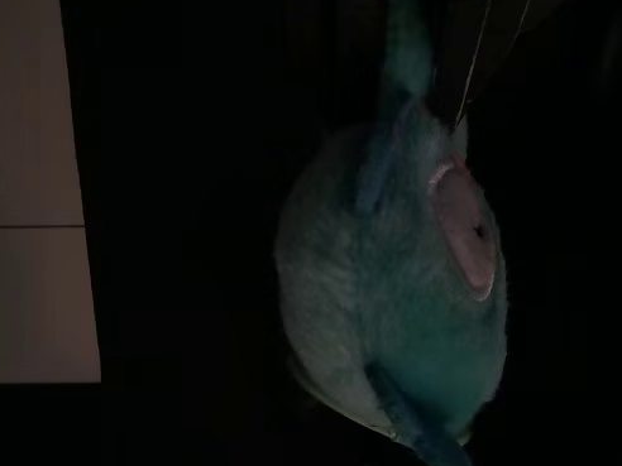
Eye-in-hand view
Prompt: Is the gap between the camera and the dangling teal plush keychain toy near [395, 299] smaller than 10 cm?
Response: yes

Prompt: The surface at [405, 302]: less than 4 cm from camera?
Response: no

Prompt: Estimate the camera's range to the surface at [426, 351]. In centimetres, please. Number only.
Response: 7.4

Prompt: How far is the surface at [472, 336] from me, looking through this camera? In centimetres, please. Number only.
Response: 7.7

Prompt: I want to know how far the surface at [412, 239] is from the camera. In centimetres, please. Number only.
Response: 7.0

